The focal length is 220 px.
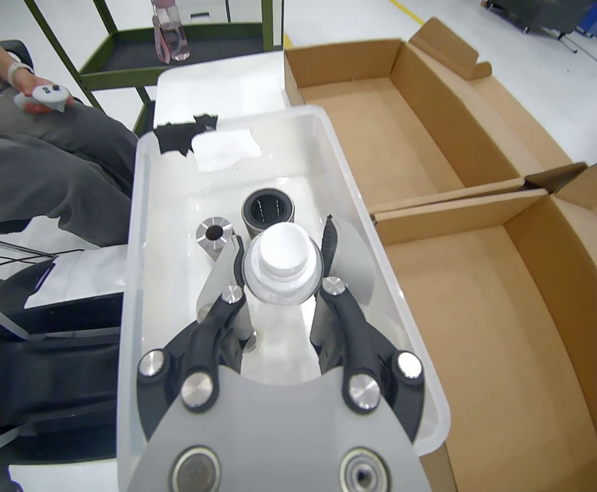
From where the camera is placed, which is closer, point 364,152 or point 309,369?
point 309,369

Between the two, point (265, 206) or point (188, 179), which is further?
point (188, 179)

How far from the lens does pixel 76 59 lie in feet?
5.445

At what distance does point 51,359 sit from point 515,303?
82.2 cm

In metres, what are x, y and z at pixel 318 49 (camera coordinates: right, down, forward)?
(0.047, -0.312, 0.355)

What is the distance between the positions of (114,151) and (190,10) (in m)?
1.567

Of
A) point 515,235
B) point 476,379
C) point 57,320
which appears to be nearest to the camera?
point 476,379

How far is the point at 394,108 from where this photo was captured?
378mm

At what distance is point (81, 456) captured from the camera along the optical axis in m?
0.354

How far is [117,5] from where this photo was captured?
2123 millimetres

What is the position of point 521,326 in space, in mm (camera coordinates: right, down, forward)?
(259, 100, 227)

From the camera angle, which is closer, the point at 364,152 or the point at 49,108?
the point at 364,152

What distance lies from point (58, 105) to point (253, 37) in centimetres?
78.1

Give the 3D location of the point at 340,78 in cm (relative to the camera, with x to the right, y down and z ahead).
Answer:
(9.2, -29.7, 40.3)

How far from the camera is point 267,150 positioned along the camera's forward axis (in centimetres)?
27.0

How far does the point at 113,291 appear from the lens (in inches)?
19.26

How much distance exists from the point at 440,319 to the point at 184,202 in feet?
1.130

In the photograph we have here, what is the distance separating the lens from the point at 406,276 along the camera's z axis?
0.255 m

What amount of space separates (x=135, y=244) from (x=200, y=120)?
137mm

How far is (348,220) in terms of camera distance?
20.5 cm

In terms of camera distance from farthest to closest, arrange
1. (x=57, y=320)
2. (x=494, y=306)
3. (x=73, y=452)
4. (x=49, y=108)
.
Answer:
(x=57, y=320), (x=49, y=108), (x=73, y=452), (x=494, y=306)

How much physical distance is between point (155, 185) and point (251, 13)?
199.7 cm

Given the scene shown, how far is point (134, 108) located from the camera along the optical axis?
140.6 cm
